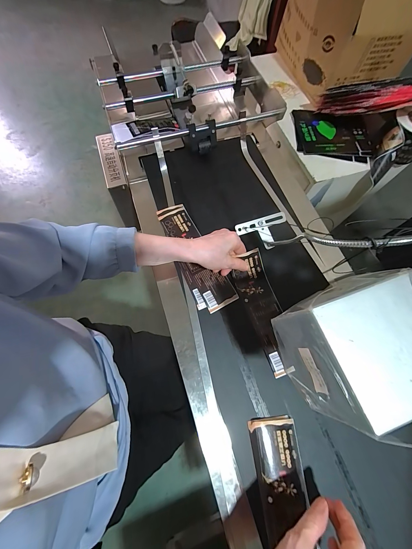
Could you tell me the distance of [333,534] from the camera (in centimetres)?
35.4

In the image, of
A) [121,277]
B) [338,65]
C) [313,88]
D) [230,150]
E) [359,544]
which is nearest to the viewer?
[359,544]

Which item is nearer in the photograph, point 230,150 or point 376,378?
point 376,378

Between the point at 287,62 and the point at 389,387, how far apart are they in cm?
115.3

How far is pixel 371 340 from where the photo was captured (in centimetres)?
20.2

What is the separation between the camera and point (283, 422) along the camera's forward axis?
407 mm

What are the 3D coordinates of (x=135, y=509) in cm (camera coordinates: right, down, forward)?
(-25.5, 81.7, 89.1)

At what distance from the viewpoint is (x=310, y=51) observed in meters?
0.73

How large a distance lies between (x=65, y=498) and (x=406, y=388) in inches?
13.92

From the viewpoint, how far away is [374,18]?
2.018 feet

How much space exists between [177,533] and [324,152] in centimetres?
136.9

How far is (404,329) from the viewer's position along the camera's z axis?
0.20 metres

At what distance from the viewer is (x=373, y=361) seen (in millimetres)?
199

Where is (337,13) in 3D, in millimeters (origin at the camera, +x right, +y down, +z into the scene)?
(364, -732, 620)

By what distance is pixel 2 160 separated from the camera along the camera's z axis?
48.51 inches

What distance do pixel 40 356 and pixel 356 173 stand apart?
93.9 cm

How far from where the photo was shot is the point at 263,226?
1.504 feet

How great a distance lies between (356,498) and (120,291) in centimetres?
99.2

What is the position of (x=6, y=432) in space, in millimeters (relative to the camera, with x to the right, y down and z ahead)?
(-177, 137, 209)

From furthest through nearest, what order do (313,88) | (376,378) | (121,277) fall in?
1. (121,277)
2. (313,88)
3. (376,378)

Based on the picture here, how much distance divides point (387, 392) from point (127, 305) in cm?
105.9

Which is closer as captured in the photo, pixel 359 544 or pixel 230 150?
pixel 359 544

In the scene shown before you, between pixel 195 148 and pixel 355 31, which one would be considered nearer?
pixel 195 148
